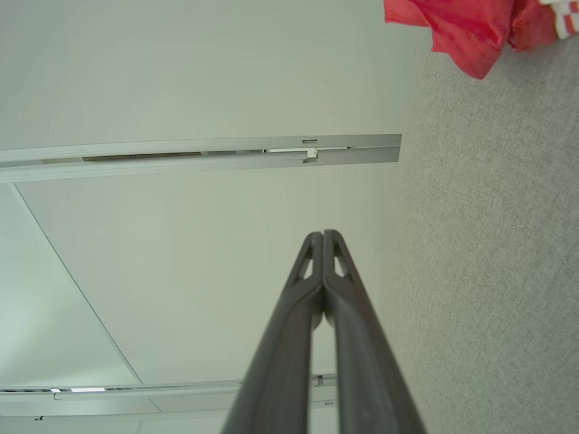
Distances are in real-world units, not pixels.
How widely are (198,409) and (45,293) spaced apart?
838 millimetres

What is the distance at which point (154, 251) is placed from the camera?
92.5 centimetres

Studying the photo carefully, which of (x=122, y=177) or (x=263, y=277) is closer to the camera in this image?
(x=122, y=177)

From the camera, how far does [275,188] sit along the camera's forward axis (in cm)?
79.5

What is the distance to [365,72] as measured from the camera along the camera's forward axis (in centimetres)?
62.3

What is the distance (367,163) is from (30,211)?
928 millimetres

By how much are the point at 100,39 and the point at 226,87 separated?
0.871 feet

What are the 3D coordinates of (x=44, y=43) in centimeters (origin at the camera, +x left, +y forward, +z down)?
(50.8, 62.8, -36.1)

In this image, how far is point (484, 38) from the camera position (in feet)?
0.43

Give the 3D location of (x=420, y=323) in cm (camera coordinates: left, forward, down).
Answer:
(-14.6, 32.1, 11.8)

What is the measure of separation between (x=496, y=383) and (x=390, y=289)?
247 mm

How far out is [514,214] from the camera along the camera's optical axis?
0.17 metres

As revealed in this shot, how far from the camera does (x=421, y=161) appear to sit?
1.010ft

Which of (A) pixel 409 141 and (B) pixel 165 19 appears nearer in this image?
(A) pixel 409 141

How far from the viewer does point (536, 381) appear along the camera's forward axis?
15.7 centimetres

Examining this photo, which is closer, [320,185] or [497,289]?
[497,289]

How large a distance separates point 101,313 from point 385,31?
4.013 feet

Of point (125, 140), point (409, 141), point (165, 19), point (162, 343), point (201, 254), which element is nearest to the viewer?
point (409, 141)

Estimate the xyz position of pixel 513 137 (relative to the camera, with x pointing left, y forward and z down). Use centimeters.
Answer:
(-13.5, 16.6, -4.8)

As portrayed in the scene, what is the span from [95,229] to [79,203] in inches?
3.52

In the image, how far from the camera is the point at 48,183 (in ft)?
2.66

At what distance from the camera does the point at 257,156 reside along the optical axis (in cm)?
74.9

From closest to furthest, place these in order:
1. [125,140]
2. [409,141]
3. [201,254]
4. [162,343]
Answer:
[409,141], [125,140], [201,254], [162,343]
